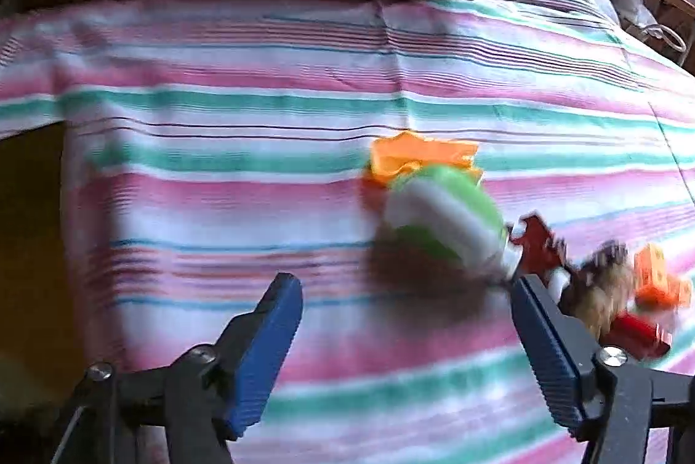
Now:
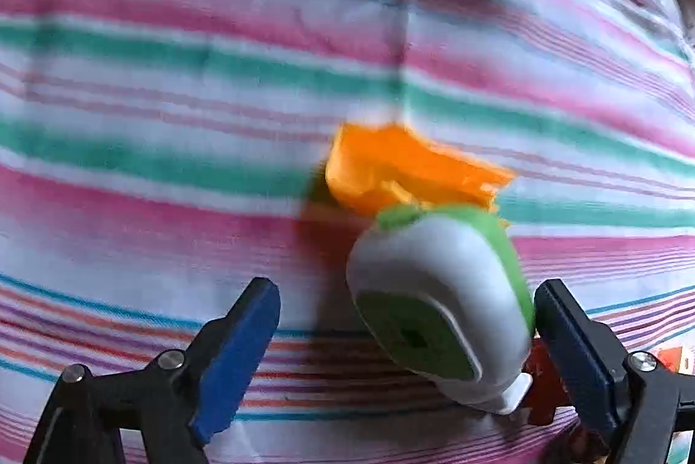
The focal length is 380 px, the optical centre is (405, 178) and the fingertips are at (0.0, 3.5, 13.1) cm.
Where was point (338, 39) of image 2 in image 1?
[360, 81]
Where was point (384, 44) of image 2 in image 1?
[387, 78]
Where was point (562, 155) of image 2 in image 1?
[519, 127]
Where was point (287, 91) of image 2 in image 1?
[338, 114]
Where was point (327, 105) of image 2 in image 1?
[363, 119]
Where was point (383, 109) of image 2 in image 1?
[396, 117]
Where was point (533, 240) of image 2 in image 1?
[505, 181]
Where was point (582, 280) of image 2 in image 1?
[548, 203]
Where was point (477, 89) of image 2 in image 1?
[451, 95]
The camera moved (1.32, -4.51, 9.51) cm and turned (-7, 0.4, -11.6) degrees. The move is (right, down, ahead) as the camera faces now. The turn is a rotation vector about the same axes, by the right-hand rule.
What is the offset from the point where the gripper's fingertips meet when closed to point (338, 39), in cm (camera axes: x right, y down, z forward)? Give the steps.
In image 1: (360, 81)
Lens distortion: small
Without the rotation = (360, 81) rotated by (7, -0.4, 11.6) degrees = (382, 22)
Parallax in x = 382 - 338 = 44 px
Pixels from centre = 382 - 405 = -23 px
Depth = (focal length × move right - pixels from centre × move ahead) / parallax = (380 × 1.32 - (-23) × 9.51) / 44 = (501.6 - (-218.73)) / 44 = 720.33 / 44 = 16.4 cm
Right of the camera ≈ -3.0 cm
Down from the camera ≈ -6.3 cm
From the fingertips = (right, down, depth) - fingertips = (-3.0, -6.3, 16.4) - (0.0, 3.5, 13.1) = (-3.0, -9.8, 3.3) cm
Between the fingers? no
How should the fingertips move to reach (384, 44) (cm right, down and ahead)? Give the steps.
In image 1: (387, 78)
Lens distortion: too large to triangulate
Depth by eye ≈ 16.6 cm
Right of the camera ≈ -0.9 cm
Down from the camera ≈ -6.1 cm
From the fingertips = (right, down, depth) - fingertips = (-0.9, -6.1, 16.6) - (0.0, 3.5, 13.1) = (-0.9, -9.6, 3.5) cm
Between the fingers? no
